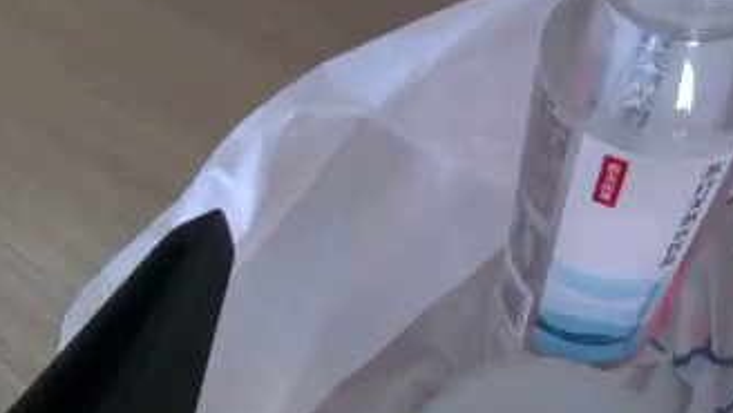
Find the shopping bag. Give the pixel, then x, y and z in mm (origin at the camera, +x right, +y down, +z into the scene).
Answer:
(322, 204), at (-14, -1, 247)

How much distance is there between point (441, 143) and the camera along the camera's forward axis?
24.6 centimetres

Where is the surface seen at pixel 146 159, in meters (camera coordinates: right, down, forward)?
(-0.104, -0.022, 0.368)

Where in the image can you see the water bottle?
(638, 159)

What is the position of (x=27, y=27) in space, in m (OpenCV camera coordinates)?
(-0.185, -0.098, 0.438)

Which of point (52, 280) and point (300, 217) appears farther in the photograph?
point (52, 280)

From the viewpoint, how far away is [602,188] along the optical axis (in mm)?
160

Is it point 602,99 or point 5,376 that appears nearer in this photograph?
point 602,99

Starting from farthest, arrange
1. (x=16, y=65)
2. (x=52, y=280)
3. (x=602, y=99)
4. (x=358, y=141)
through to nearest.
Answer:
(x=16, y=65) > (x=52, y=280) > (x=358, y=141) > (x=602, y=99)

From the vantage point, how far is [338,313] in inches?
10.24

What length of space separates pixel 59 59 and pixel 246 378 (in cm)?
25.1

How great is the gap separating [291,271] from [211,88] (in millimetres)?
180

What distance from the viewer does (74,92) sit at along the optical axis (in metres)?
0.401

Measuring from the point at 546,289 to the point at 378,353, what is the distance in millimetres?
91

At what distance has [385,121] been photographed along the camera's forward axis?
9.35 inches

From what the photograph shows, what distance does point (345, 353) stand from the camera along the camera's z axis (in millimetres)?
263

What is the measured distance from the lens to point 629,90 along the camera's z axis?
14.5 cm

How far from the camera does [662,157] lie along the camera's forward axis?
0.151 metres

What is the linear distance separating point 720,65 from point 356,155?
126 mm
